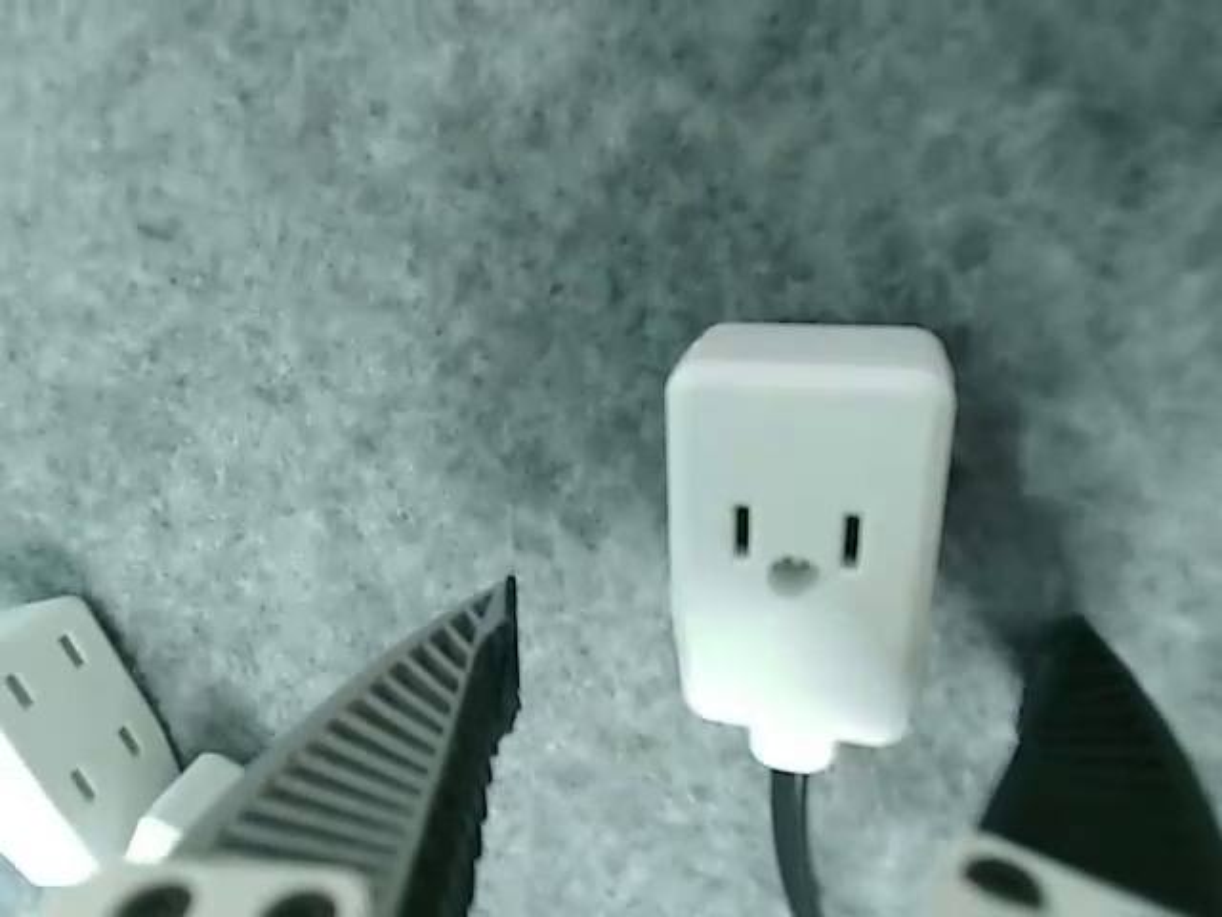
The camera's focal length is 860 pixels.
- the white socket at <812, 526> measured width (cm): 3.0
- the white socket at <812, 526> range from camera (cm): 9.5
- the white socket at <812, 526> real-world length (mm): 58
